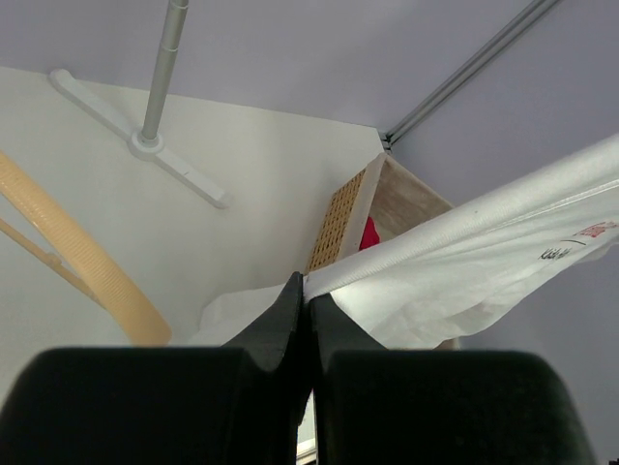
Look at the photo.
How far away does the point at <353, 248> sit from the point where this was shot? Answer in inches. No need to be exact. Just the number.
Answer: 24
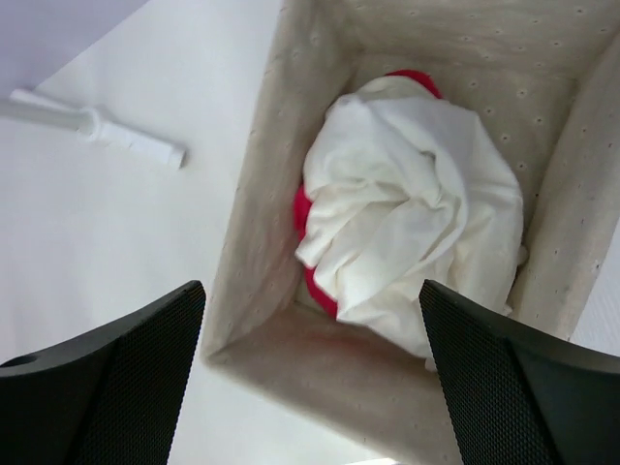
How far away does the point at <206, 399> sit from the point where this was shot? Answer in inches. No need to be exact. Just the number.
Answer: 21
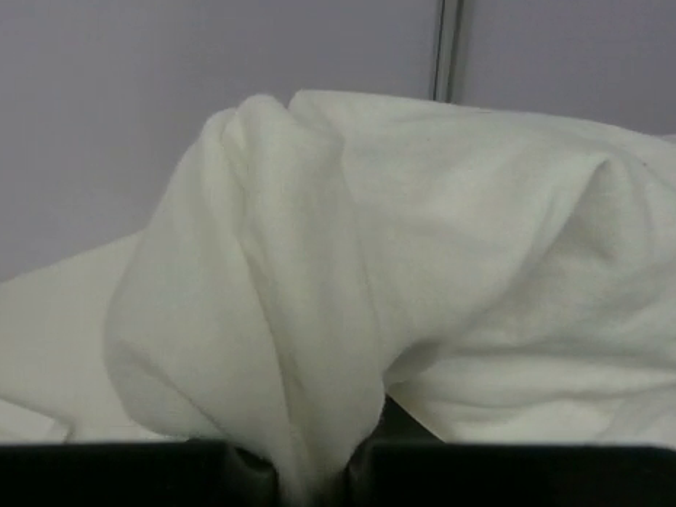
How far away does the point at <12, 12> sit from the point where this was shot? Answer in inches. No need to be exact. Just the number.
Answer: 20
